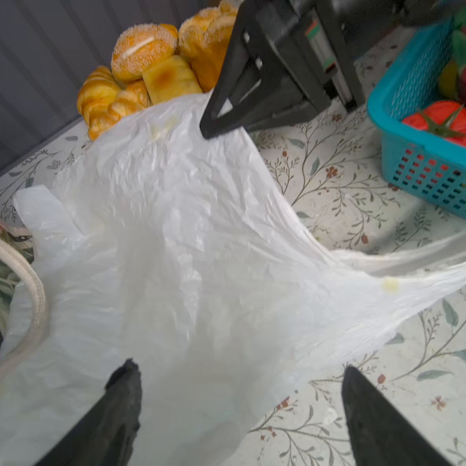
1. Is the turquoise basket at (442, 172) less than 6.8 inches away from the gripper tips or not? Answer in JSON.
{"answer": false}
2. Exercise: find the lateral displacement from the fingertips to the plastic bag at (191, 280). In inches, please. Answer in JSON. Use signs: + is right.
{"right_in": -1.4}
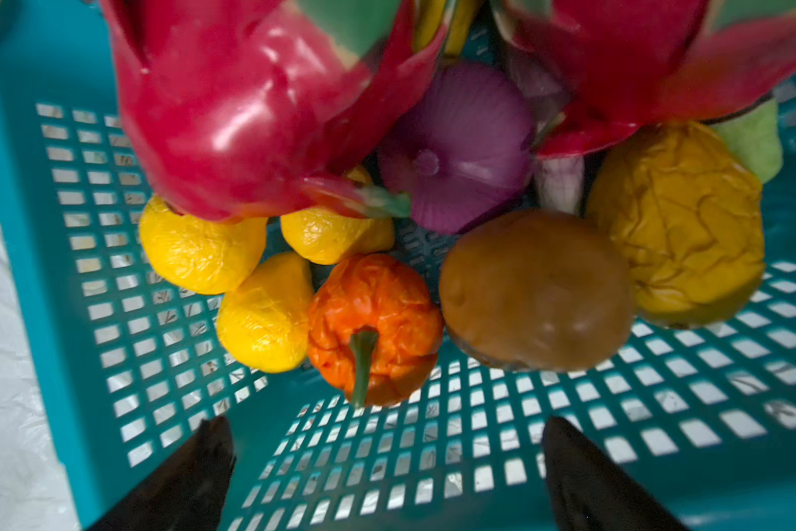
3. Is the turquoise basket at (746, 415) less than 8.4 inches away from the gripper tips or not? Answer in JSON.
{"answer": true}
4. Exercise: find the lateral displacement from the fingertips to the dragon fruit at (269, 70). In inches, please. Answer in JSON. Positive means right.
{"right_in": -1.1}
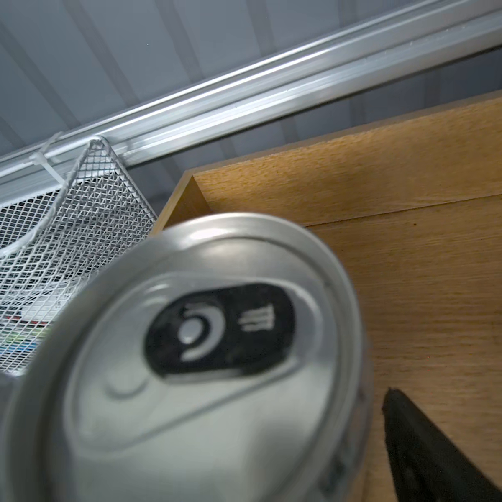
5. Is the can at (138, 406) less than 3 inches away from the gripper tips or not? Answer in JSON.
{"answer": true}
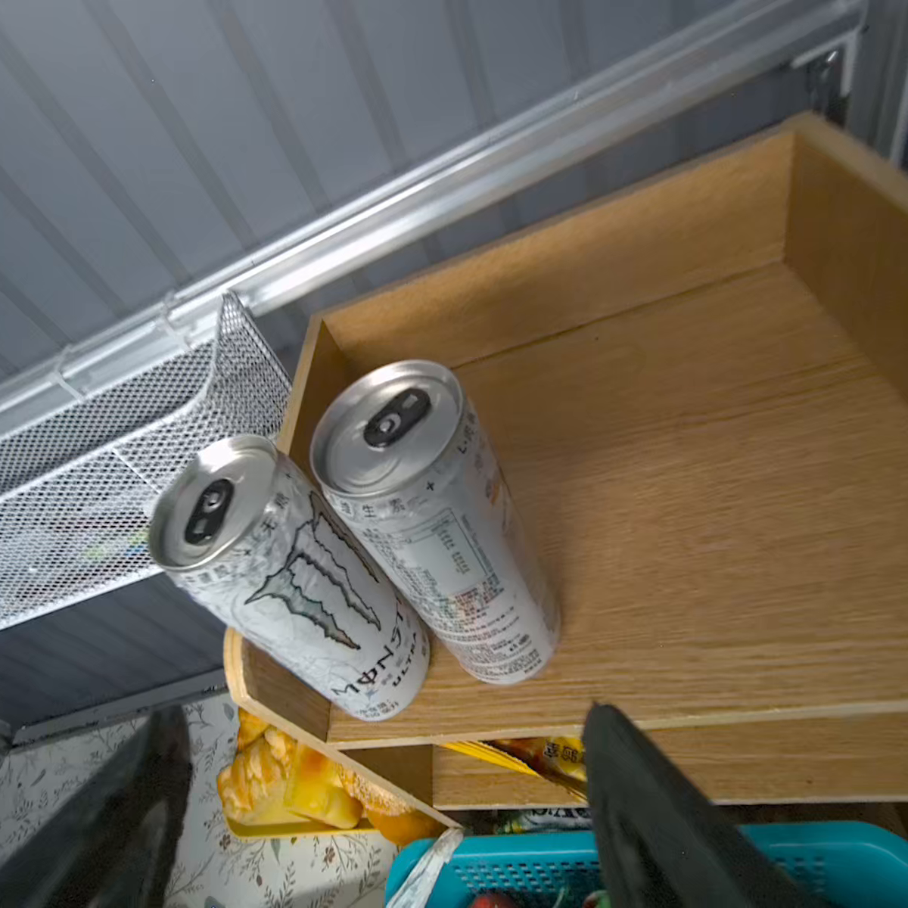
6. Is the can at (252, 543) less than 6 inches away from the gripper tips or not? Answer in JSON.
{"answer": true}
